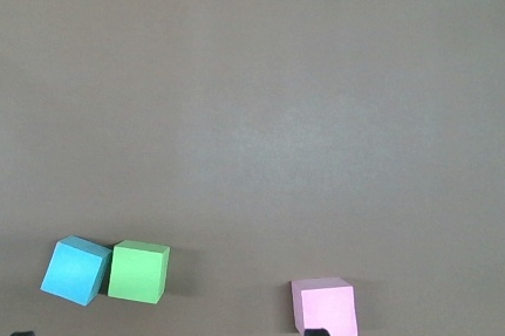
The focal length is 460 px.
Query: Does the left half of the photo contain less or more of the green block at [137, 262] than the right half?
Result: more
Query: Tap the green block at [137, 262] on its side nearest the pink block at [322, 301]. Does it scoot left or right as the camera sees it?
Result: left
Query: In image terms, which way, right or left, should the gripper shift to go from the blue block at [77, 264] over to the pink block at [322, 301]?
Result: right
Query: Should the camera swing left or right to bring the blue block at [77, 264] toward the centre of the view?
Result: left
